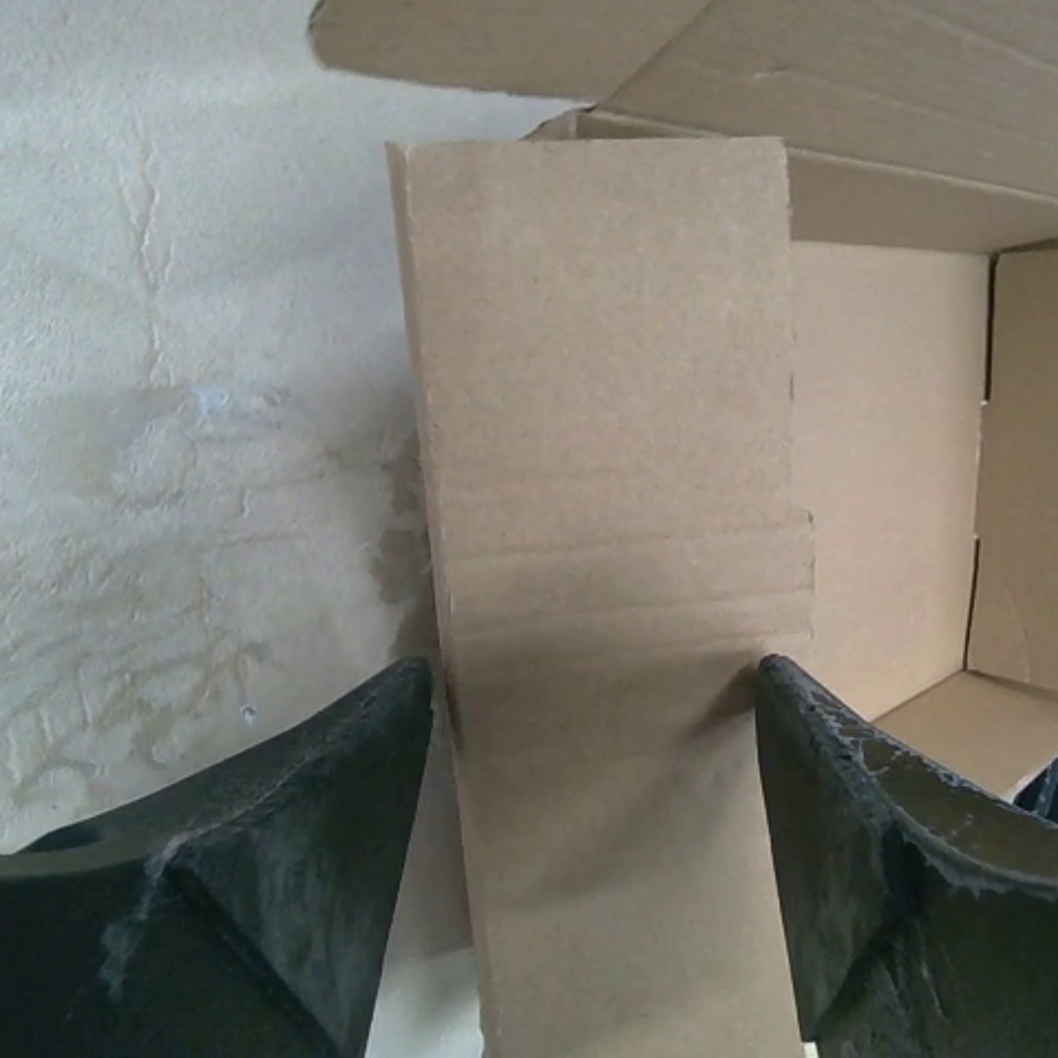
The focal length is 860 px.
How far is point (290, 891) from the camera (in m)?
0.086
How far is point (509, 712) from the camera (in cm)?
13.7
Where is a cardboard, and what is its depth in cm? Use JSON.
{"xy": [597, 283], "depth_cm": 12.7}
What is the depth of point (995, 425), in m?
0.348
